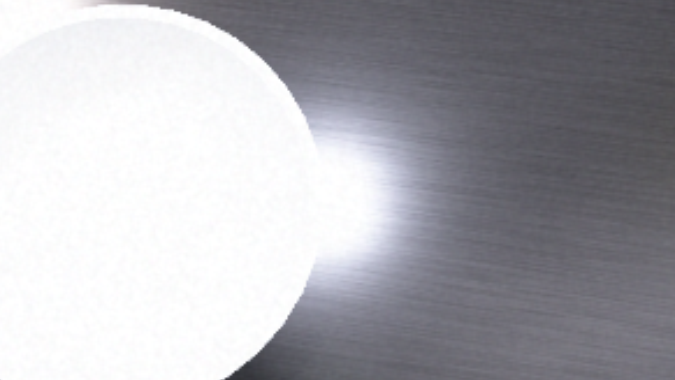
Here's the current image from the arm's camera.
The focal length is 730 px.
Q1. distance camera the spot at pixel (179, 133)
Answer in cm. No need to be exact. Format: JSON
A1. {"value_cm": 17}

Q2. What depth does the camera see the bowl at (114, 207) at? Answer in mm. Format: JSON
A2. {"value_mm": 167}

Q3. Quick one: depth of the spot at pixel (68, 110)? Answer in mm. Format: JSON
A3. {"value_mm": 171}

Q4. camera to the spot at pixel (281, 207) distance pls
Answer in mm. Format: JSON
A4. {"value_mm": 166}

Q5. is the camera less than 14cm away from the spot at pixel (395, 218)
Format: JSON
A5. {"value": false}

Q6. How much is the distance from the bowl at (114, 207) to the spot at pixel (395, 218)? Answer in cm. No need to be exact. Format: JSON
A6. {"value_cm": 7}

